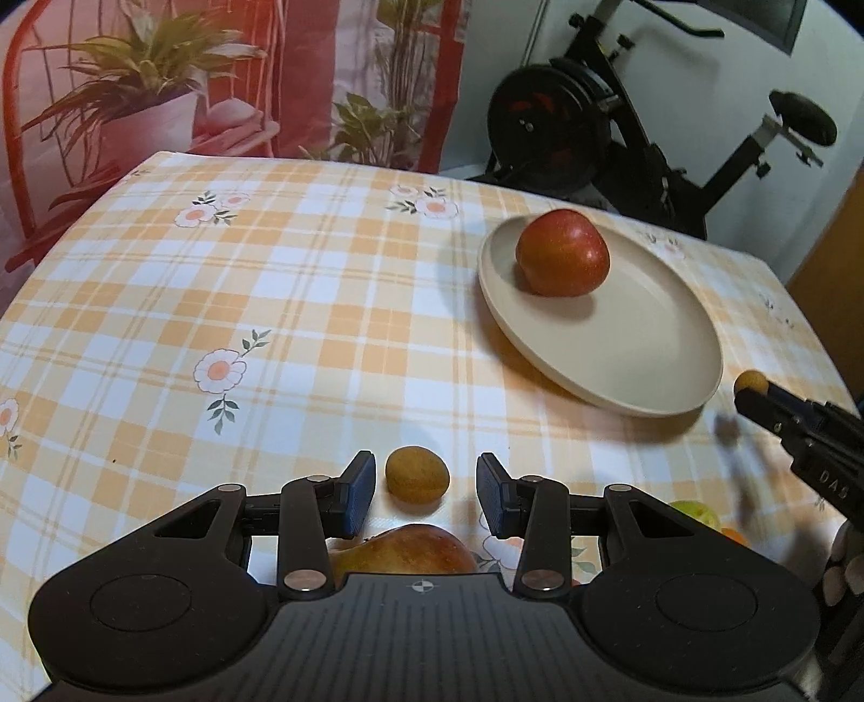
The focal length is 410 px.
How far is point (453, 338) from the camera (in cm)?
24.5
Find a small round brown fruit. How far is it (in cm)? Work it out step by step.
Position in the image: (418, 476)
Opposite edges: (385, 475), (449, 475)
Size in the image = 449 − 385 = 64 px
Physical size ≈ 2.8 cm
Depth = focal length × physical size ÷ size in the image = 410 × 2.8 ÷ 64 = 17.9 cm
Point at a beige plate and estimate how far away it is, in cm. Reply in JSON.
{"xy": [631, 347], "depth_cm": 26.0}
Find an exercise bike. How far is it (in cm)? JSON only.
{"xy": [550, 117], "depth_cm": 107.5}
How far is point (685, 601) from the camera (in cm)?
4.7
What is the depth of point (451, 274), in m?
0.282
